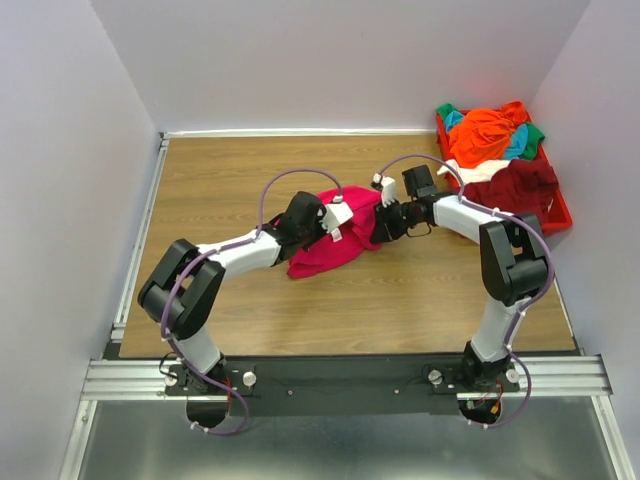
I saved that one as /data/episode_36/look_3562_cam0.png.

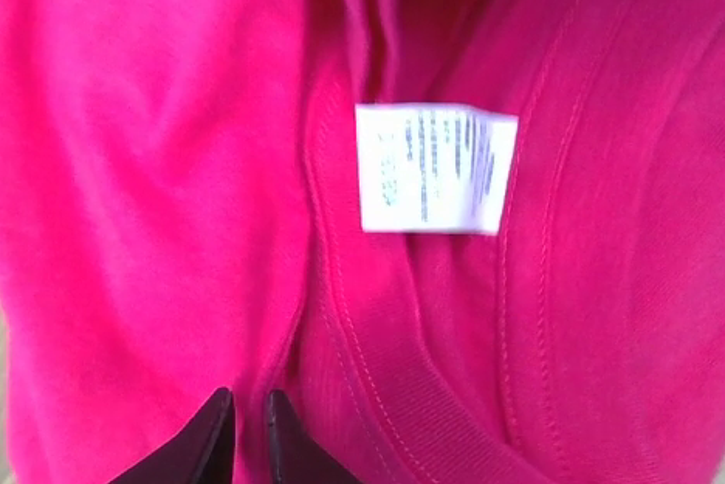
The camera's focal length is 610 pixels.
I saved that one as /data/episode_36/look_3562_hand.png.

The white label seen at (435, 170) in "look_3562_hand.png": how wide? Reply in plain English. To grasp the white label seen at (435, 170) in "look_3562_hand.png", the gripper must open about 2.4 centimeters.
